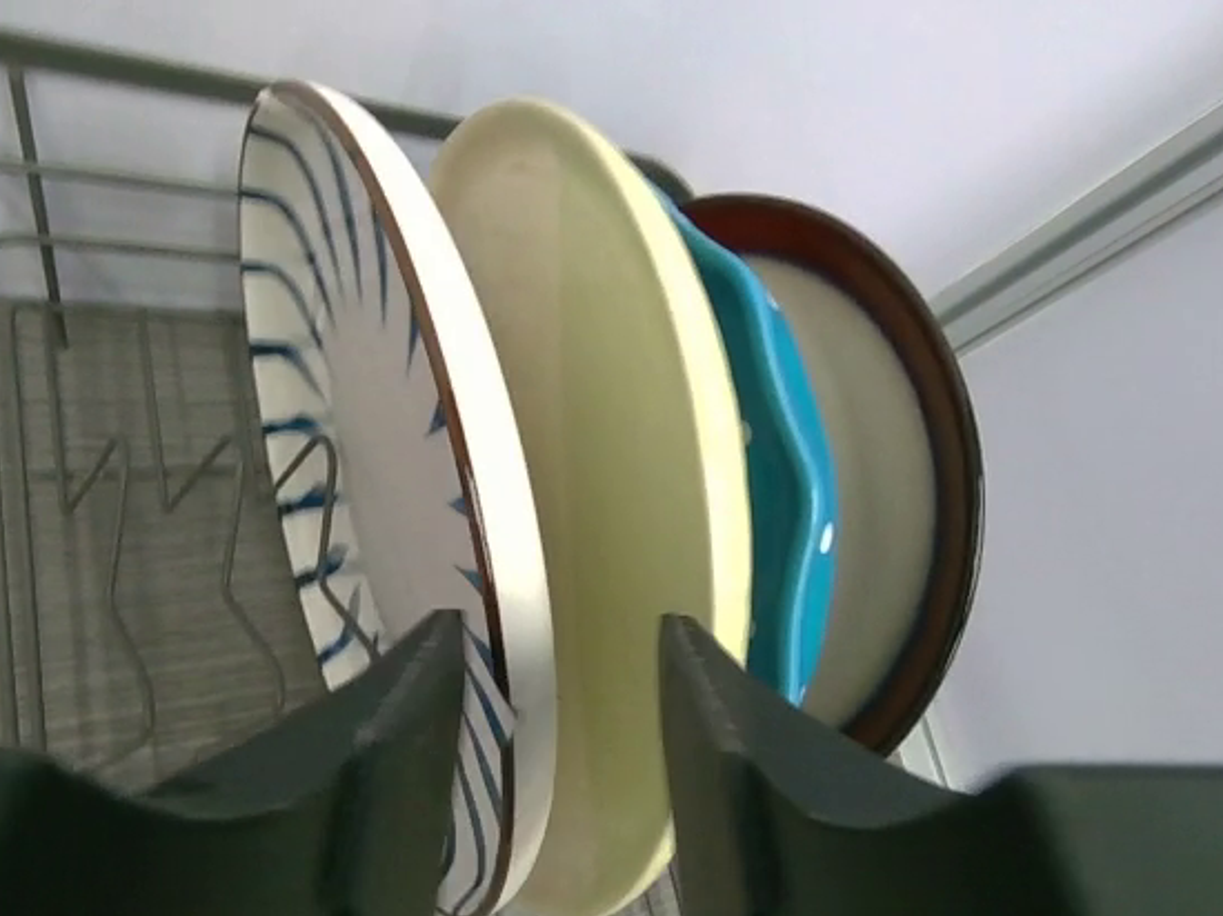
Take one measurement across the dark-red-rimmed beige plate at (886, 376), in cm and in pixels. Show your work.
Real size ~ 14.3 cm
Opposite edges: (802, 205), (925, 709)
Size in pixels = sqrt((925 - 802)**2 + (709 - 205)**2) = 519 px
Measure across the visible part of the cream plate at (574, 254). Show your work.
Real size ~ 14.4 cm
Opposite edges: (561, 110), (656, 873)
Size in pixels = sqrt((656 - 561)**2 + (873 - 110)**2) = 769 px
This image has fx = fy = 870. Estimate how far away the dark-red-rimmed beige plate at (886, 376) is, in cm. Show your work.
Depth = focal length * real size / size in pixels = 870 * 14.3 / 519 = 24.0 cm
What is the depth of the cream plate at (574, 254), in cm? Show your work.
Depth = focal length * real size / size in pixels = 870 * 14.4 / 769 = 16.3 cm
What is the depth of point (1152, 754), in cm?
43.5
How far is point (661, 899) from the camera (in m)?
0.351
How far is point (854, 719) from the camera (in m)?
0.241
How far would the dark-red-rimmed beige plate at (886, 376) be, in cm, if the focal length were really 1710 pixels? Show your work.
Depth = focal length * real size / size in pixels = 1710 * 14.3 / 519 = 47.1 cm
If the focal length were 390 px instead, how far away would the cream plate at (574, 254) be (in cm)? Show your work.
Depth = focal length * real size / size in pixels = 390 * 14.4 / 769 = 7.3 cm
